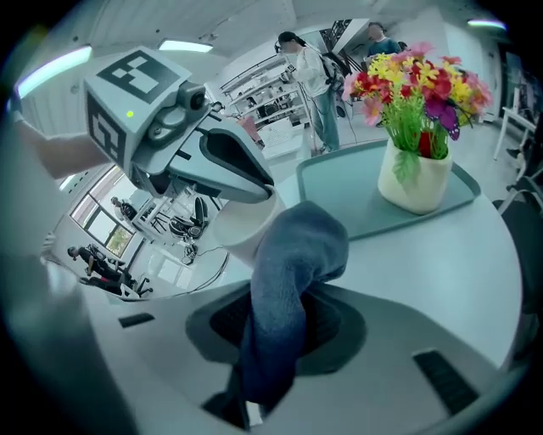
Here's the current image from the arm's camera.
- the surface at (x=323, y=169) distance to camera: 10.8 inches
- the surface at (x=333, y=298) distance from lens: 2.6 inches
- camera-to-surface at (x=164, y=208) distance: 89.0 inches
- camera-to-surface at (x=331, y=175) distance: 9.8 inches
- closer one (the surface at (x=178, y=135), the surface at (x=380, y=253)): the surface at (x=178, y=135)
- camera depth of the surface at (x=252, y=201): 5.0 inches
